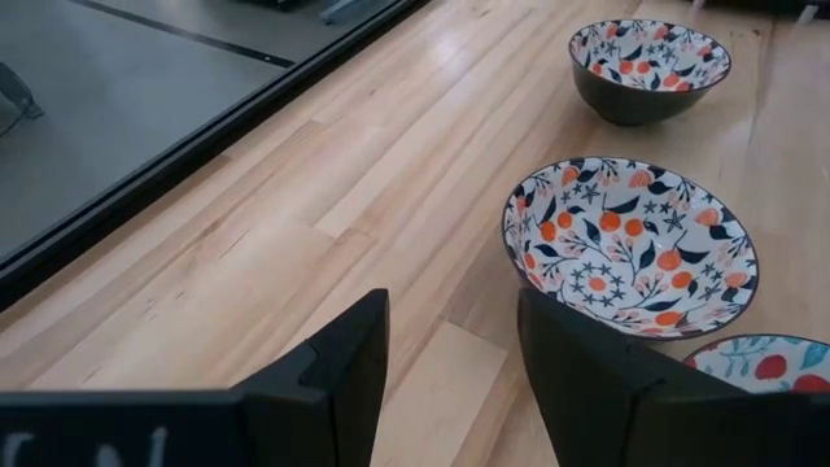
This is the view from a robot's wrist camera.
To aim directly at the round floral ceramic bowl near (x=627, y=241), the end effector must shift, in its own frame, down.
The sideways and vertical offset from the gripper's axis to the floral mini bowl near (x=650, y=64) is 19.8 centimeters right and 7.4 centimeters up.
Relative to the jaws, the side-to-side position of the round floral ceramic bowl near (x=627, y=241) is 11.8 centimeters right.
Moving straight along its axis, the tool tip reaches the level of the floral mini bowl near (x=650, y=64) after 31.1 centimeters.
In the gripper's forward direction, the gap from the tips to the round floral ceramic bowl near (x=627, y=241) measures 14.6 centimeters.
